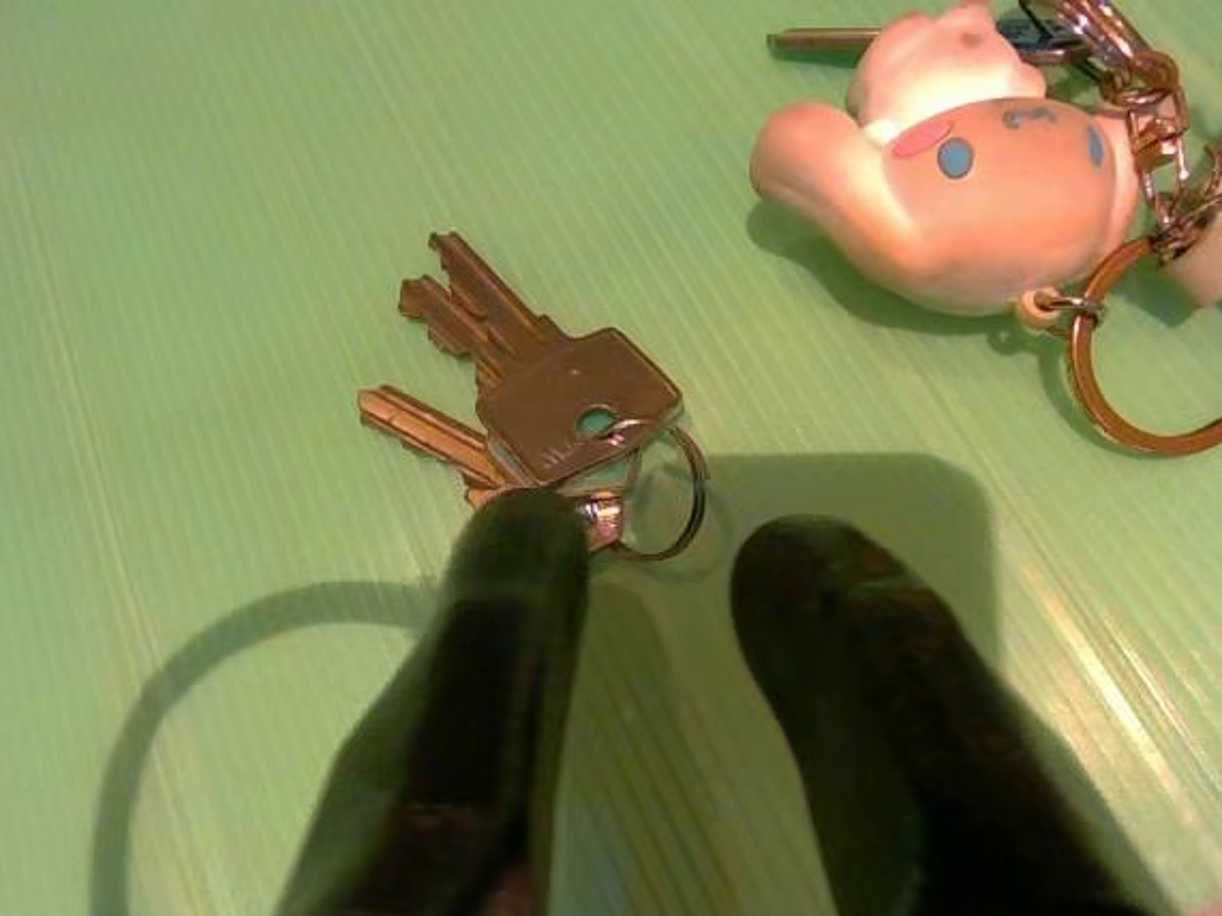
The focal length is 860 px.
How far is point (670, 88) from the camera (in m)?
0.15
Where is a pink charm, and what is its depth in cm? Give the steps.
Pixel: (972, 191)
Endpoints: (854, 81), (1078, 277)
Apparent size = sqrt((1078 - 854)**2 + (277 - 81)**2) = 298 px
Physical size ~ 4.1 cm
Depth = focal length * physical size / apparent size = 860 * 4.1 / 298 = 11.8 cm
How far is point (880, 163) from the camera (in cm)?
11.2
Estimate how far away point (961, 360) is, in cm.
12.9
